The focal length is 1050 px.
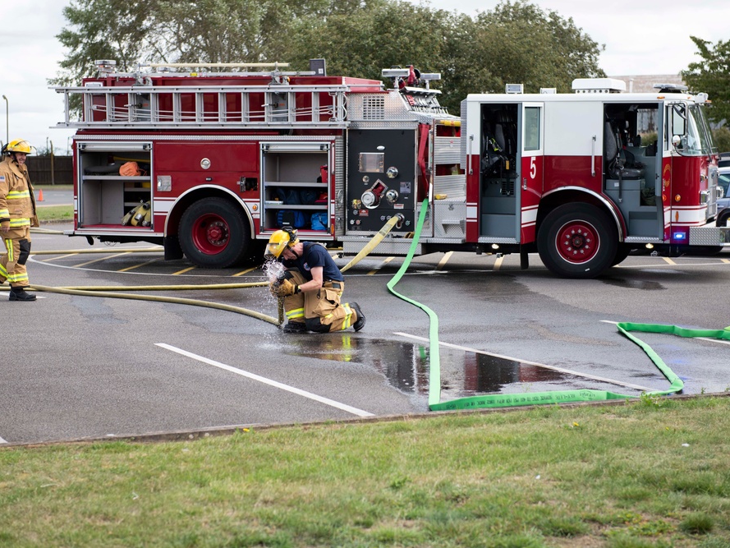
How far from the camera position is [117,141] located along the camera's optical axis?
16.4 metres

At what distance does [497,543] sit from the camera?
440 cm

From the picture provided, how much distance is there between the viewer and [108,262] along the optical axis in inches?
702

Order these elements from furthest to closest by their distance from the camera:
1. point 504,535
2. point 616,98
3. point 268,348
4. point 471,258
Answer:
point 471,258 > point 616,98 > point 268,348 > point 504,535

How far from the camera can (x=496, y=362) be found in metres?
9.04

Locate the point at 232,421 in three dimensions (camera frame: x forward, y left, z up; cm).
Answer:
(701, 88, -98)

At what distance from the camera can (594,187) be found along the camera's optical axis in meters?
14.5

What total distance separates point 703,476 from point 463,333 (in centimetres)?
547

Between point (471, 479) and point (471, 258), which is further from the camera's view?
point (471, 258)

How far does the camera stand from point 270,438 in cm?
623

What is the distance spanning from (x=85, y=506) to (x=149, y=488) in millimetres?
378

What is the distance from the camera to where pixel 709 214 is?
14.8 metres

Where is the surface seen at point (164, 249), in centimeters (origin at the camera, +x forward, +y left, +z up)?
(1649, 316, 39)

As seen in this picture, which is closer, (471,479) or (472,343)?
(471,479)

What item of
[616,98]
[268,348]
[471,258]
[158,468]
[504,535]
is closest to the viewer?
[504,535]

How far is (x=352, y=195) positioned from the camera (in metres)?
15.5

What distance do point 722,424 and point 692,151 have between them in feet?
28.3

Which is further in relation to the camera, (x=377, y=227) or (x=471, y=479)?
(x=377, y=227)

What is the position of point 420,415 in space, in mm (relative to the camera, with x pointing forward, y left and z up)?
(6941, -369, -935)

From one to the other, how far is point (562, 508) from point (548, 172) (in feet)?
33.8

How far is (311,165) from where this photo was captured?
52.2ft

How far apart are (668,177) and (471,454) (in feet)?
31.0

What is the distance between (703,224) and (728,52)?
17492mm
